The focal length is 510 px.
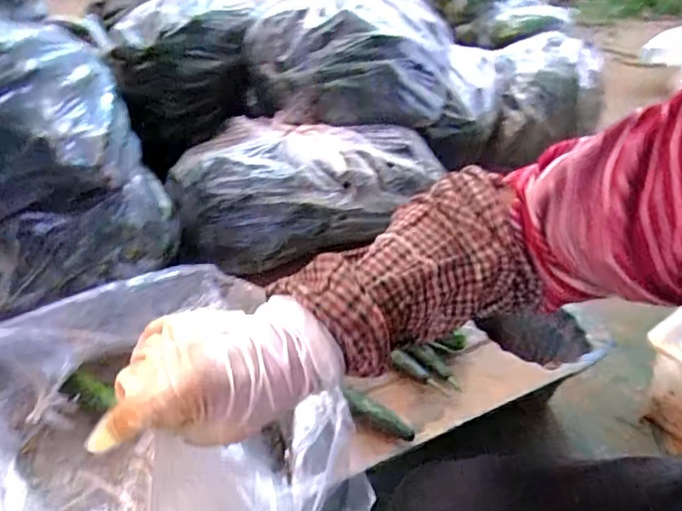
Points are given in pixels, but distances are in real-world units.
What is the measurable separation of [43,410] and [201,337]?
17.91 inches

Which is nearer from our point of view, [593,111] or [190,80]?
[190,80]

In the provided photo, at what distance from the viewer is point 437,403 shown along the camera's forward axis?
697 mm

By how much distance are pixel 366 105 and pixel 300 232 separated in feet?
1.011

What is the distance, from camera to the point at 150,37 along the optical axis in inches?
38.51

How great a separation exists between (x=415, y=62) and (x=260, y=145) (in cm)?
36.5

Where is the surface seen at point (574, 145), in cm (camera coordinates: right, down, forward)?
(15.0, -7.2, 34.0)

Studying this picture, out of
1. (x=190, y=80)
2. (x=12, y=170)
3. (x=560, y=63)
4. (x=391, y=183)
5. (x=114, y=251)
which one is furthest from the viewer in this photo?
(x=560, y=63)

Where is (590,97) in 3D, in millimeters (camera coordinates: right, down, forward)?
(680, -432, 1439)

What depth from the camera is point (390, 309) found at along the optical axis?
32.1 cm

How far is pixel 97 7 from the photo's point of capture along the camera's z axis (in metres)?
1.029

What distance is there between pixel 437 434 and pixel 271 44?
78.6 centimetres

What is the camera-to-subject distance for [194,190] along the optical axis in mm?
858

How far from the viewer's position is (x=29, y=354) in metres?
0.575

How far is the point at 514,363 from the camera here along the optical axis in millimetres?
749

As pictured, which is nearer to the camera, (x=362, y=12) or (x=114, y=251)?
(x=114, y=251)

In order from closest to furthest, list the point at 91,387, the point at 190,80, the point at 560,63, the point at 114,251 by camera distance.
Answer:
the point at 91,387 → the point at 114,251 → the point at 190,80 → the point at 560,63

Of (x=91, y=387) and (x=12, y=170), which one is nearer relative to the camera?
(x=12, y=170)

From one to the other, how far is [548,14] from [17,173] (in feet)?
8.364

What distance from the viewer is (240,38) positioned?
39.81 inches

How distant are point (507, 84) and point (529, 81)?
2.07 inches

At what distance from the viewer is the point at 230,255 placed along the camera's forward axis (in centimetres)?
89.2

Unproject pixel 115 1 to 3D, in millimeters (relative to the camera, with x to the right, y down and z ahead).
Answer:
(-467, -526, 1017)
